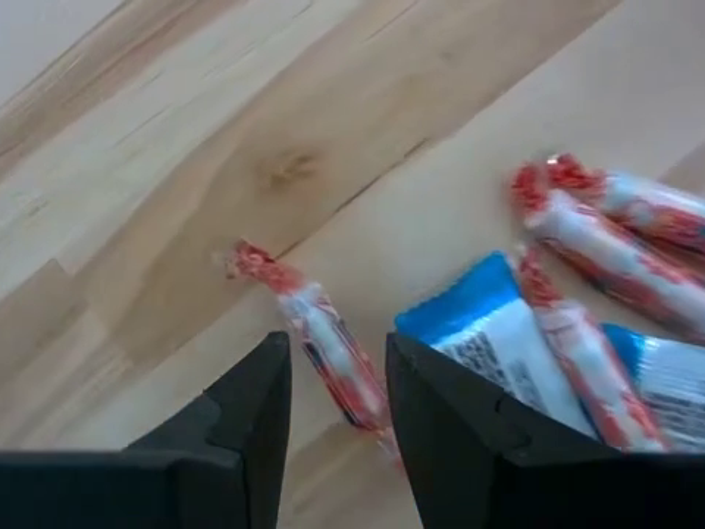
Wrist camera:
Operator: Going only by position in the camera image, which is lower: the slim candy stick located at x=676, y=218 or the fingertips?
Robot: The fingertips are lower in the camera image.
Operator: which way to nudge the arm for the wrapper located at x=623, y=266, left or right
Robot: Confirmed: right.
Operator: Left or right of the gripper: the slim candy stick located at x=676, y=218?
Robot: Should be right.
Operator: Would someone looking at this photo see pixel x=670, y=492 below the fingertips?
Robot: Yes.
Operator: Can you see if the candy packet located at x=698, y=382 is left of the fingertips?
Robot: no
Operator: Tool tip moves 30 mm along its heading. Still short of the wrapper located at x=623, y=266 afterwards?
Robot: no
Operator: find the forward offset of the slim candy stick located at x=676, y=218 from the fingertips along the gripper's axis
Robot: Roughly 16 mm.
